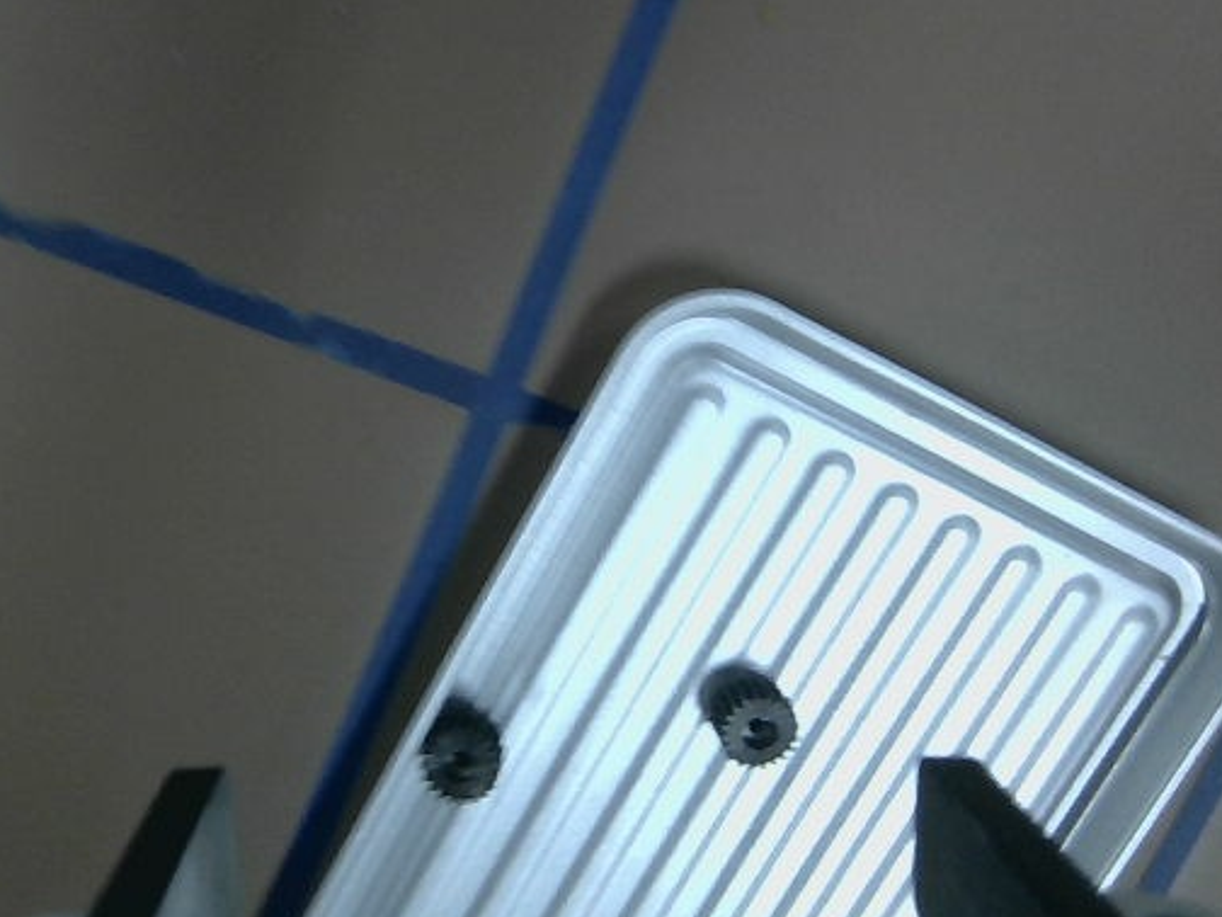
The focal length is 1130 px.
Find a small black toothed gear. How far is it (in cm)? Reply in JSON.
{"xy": [750, 712], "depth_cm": 29.6}
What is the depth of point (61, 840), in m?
0.308
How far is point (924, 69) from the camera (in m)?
0.280
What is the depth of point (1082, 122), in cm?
28.5
